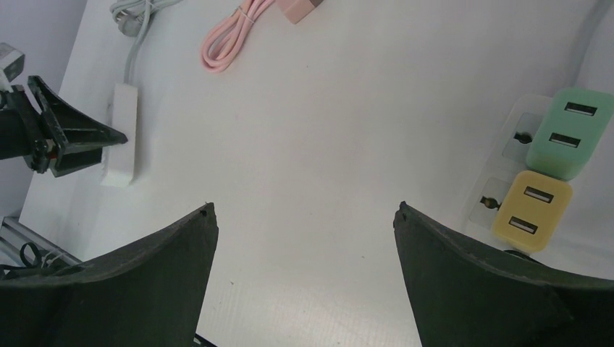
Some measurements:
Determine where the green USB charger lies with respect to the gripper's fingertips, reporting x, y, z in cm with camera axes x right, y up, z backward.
[14.1, 4.5, -1.1]
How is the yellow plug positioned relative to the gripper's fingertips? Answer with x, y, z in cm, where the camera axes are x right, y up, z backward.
[12.1, 0.2, -1.3]
